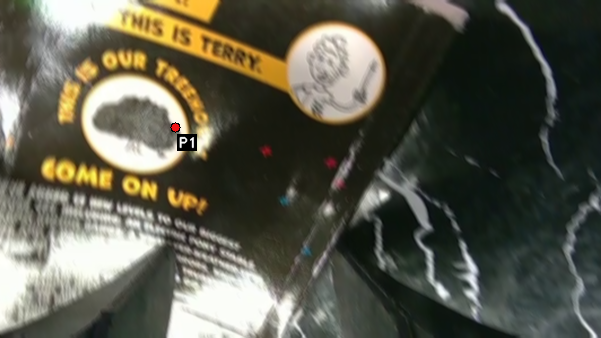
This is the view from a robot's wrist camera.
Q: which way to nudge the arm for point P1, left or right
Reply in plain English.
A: Should be left.
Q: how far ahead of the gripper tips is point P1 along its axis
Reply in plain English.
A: Close to 11 mm.
